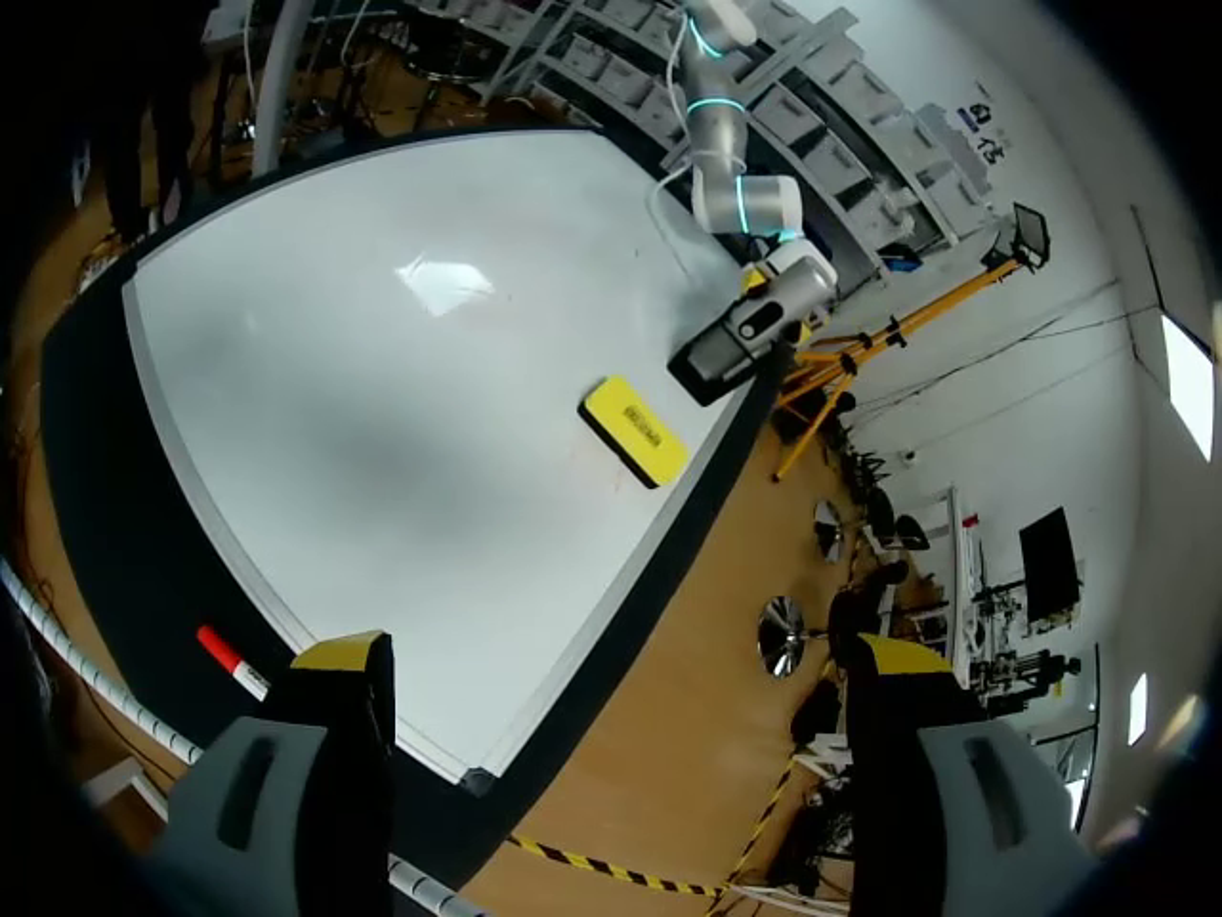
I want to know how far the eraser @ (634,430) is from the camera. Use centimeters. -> approx. 36.8 cm
